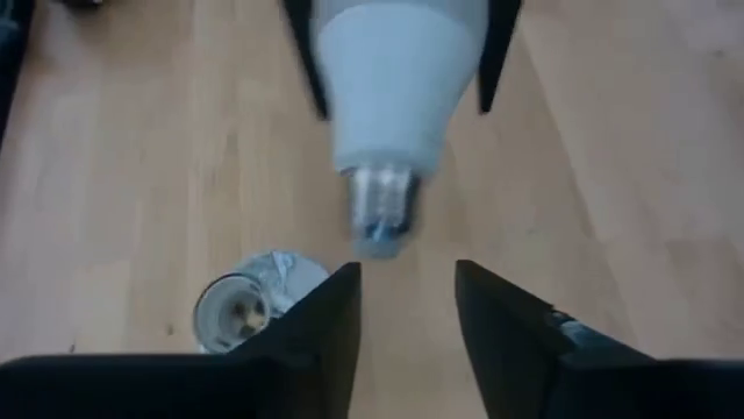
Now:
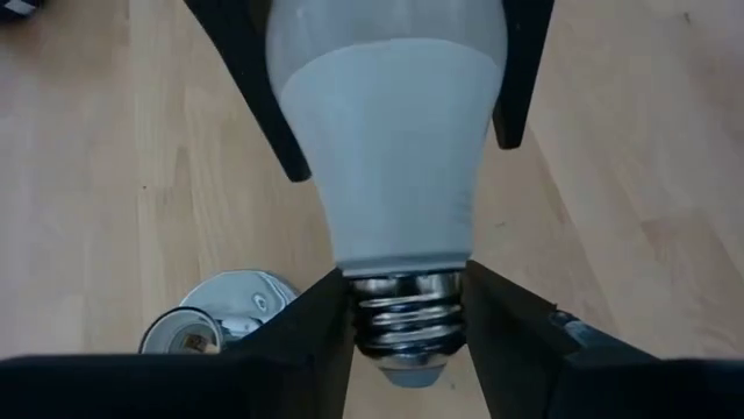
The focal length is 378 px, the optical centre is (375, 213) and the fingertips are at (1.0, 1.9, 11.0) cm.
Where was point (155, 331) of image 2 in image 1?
[208, 295]
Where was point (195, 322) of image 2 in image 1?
[244, 290]
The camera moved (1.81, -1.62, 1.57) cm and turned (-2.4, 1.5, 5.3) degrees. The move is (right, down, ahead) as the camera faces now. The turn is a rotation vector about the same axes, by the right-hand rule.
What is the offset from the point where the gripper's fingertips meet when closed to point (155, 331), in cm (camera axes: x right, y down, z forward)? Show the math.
Match in image 1: (208, 295)
Lens distortion: small
Without the rotation = (208, 295) rotated by (2.4, -1.5, -5.3) degrees = (205, 295)
Shift in x = 205 - 155 = 50 px
Pixels from centre = 205 - 375 = -170 px
Depth = (focal length * move right - pixels from centre * move ahead) / shift = (378 * 1.81 - (-170) * 1.57) / 50 = (684.18 - (-266.9)) / 50 = 951.08 / 50 = 19.0 cm
Right of the camera ≈ -11.2 cm
Down from the camera ≈ 6.0 cm
Offset = (right, down, depth) - fingertips = (-11.2, 6.0, 19.0) - (1.0, 1.9, 11.0) = (-12.2, 4.1, 8.0) cm
Between the fingers? no
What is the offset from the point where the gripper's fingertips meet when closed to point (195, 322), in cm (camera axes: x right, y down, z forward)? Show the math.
Match in image 1: (244, 290)
Lens distortion: small
Without the rotation = (244, 290) rotated by (2.4, -1.5, -5.3) degrees = (241, 286)
Shift in x = 241 - 195 = 46 px
Pixels from centre = 241 - 375 = -134 px
Depth = (focal length * move right - pixels from centre * move ahead) / shift = (378 * 1.81 - (-134) * 1.57) / 46 = (684.18 - (-210.38)) / 46 = 894.56 / 46 = 19.4 cm
Right of the camera = (x - centre x) * depth / focal length = (195 - 375) * 19.4 / 378 = -9.2 cm
Down from the camera = (y - centre y) * depth / focal length = (322 - 213) * 19.4 / 378 = 5.6 cm
Offset = (right, down, depth) - fingertips = (-9.2, 5.6, 19.4) - (1.0, 1.9, 11.0) = (-10.2, 3.7, 8.4) cm
Between the fingers? no
